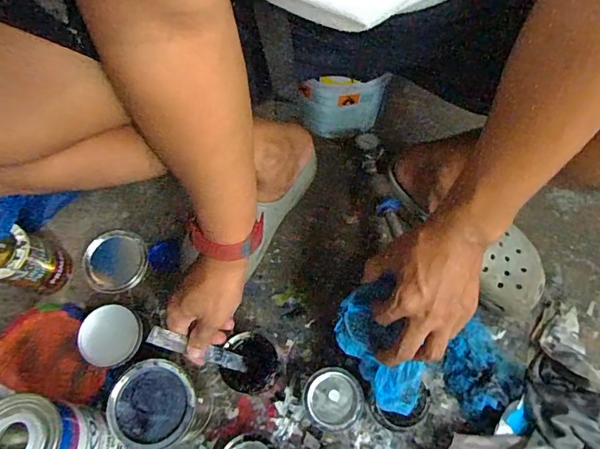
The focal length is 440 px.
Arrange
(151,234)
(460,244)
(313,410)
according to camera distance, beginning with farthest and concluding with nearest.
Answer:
(151,234), (313,410), (460,244)

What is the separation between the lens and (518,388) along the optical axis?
1.879ft

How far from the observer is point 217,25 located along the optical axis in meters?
0.301

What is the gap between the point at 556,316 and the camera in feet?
2.081

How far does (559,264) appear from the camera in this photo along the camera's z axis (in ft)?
2.179

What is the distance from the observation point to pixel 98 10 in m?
0.276

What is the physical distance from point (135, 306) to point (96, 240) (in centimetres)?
12.4

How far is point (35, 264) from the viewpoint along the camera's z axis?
1.889ft

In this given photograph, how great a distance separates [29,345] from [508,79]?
2.174ft

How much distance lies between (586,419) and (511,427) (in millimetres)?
83

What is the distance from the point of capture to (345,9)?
1.017ft

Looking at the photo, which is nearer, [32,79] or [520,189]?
[32,79]

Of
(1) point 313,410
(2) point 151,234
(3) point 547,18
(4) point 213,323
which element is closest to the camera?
(3) point 547,18

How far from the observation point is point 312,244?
0.686 m

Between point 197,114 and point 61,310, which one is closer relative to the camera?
point 197,114

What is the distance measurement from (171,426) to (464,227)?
0.386 meters

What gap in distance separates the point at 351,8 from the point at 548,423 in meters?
0.531

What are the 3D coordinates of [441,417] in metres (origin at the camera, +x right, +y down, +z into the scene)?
(0.190, 0.260, 0.596)

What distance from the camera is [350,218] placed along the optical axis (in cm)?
69.5

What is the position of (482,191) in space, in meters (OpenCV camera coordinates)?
(0.156, -0.028, 0.380)

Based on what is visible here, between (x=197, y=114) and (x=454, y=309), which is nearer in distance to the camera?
(x=197, y=114)

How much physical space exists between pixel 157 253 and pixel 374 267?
338 millimetres

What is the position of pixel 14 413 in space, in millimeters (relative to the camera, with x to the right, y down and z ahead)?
(-269, 179, 418)
